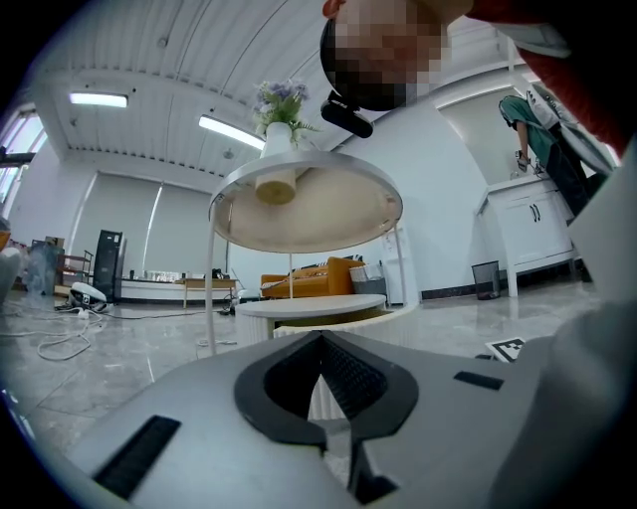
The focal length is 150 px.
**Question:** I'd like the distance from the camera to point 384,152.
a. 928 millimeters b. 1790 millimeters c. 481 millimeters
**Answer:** b

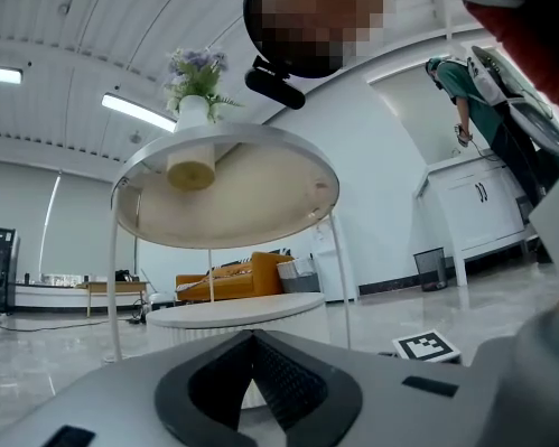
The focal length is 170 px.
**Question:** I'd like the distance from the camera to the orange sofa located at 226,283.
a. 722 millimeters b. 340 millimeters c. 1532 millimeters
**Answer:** c

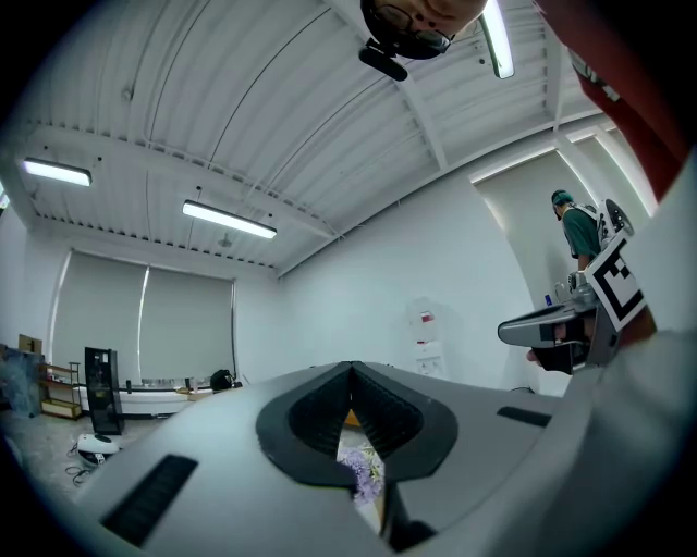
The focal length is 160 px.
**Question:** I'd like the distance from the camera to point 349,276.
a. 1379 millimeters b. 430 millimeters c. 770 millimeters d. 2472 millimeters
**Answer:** d

